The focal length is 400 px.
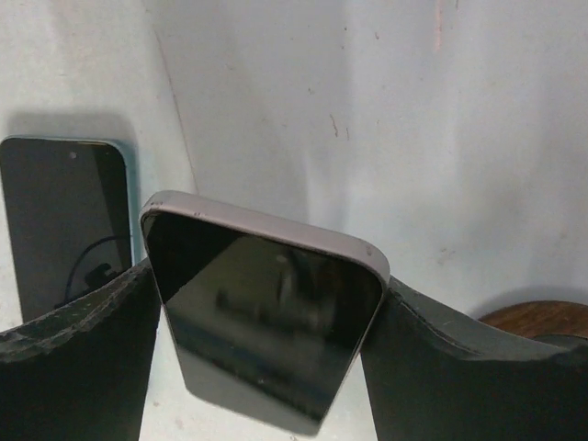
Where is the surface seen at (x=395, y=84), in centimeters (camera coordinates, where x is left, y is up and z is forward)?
(-4.1, 5.5, 16.4)

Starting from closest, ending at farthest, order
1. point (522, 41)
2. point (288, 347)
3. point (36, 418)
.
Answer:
point (36, 418) < point (288, 347) < point (522, 41)

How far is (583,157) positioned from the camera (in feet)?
0.540

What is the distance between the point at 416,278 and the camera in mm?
184

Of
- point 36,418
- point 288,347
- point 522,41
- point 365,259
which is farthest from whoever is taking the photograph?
point 522,41

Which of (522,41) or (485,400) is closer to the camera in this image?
(485,400)

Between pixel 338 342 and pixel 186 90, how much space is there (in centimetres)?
12.4

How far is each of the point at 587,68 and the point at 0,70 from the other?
25.4 centimetres

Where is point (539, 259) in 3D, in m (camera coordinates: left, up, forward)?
(-0.104, -0.017, 0.176)

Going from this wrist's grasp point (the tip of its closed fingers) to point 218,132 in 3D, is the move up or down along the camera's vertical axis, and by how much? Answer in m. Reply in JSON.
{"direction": "up", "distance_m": 0.058}

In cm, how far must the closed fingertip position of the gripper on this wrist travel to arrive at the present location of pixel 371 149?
7.1

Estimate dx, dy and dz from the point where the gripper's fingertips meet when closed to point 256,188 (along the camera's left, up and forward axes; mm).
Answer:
(3, 33, 32)

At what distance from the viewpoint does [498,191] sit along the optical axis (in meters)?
0.171

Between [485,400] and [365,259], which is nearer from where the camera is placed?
[485,400]

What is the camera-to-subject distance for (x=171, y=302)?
0.130 metres

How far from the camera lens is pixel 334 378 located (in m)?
0.142

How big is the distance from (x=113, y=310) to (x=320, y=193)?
106 mm

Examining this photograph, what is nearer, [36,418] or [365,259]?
[36,418]

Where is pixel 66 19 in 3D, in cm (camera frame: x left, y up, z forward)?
(10.4, 9.2, 17.0)

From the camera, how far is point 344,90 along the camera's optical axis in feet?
0.547

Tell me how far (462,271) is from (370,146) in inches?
2.71

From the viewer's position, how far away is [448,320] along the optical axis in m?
0.091

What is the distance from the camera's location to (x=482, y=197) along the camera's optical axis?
0.172m

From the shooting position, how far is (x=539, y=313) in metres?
0.176

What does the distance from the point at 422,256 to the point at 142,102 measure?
0.144m

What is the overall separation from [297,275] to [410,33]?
11.1 cm

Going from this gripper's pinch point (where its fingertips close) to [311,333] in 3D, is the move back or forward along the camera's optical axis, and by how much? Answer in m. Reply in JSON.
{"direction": "back", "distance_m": 0.022}
